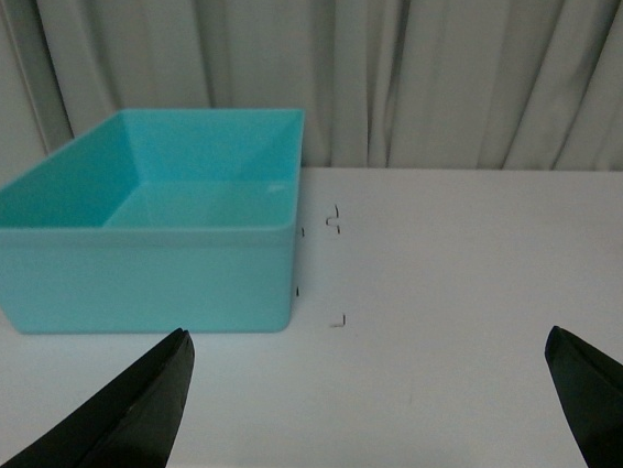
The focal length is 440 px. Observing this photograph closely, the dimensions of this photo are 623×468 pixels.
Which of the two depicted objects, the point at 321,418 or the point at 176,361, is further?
the point at 321,418

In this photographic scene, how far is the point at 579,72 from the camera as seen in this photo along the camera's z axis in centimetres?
56.8

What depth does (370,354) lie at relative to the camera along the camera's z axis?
0.36m

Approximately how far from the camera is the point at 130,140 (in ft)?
1.99

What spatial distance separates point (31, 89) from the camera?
0.55 meters

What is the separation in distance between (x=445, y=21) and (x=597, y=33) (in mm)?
200

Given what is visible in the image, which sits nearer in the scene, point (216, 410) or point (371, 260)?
point (216, 410)

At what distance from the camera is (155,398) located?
0.08m

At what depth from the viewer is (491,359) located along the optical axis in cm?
35.9

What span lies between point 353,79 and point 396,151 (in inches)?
4.63

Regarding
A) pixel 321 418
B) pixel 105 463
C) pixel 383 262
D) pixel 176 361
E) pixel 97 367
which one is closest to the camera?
pixel 105 463

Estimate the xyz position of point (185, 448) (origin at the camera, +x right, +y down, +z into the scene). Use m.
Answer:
(-0.085, 0.145, 0.295)

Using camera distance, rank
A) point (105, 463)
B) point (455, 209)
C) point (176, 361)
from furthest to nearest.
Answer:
1. point (455, 209)
2. point (176, 361)
3. point (105, 463)

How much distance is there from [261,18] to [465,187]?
367 mm

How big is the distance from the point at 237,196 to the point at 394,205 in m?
0.22

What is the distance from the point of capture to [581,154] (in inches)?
24.17

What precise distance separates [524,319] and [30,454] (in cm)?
42.1

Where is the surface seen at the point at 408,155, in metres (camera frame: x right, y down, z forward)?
(0.138, -0.110, 0.620)

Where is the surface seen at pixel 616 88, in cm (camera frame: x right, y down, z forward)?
(39.8, -18.9, 55.9)

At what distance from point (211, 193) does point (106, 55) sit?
0.22m

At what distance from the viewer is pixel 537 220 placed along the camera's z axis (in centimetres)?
58.0

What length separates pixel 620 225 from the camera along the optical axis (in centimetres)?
56.9

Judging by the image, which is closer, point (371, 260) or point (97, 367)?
point (97, 367)
